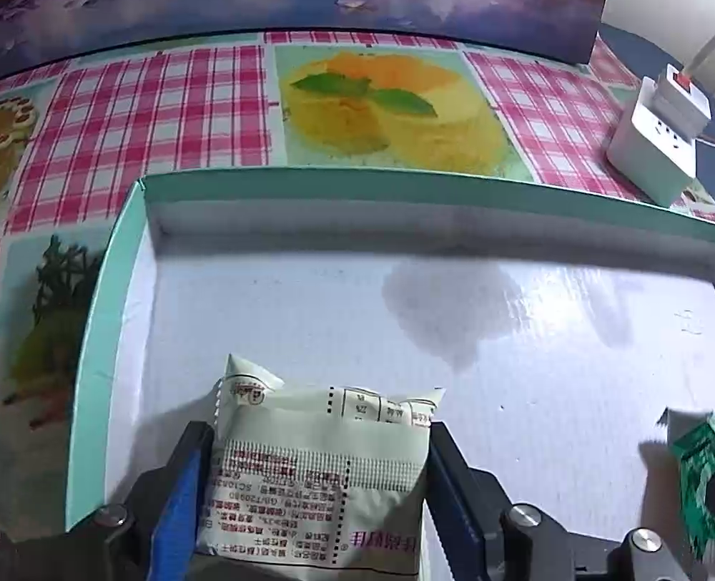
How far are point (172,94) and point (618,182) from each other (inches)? 9.5
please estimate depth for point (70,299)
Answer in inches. 5.4
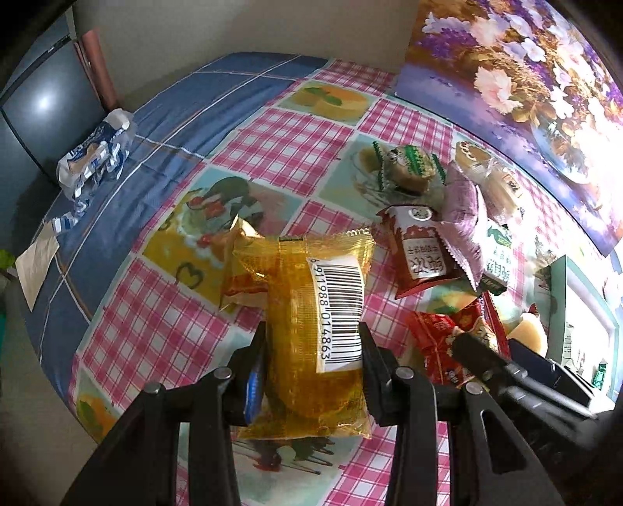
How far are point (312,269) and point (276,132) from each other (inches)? 8.7
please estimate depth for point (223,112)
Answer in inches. 10.7
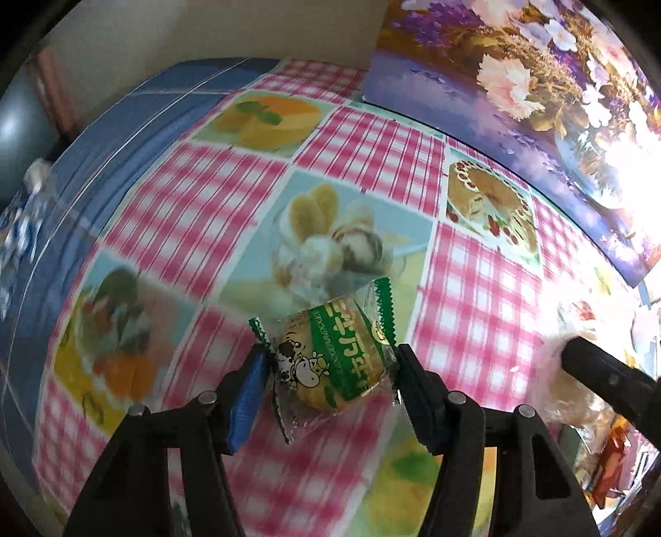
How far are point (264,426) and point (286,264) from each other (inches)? 3.8
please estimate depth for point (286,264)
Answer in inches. 6.1
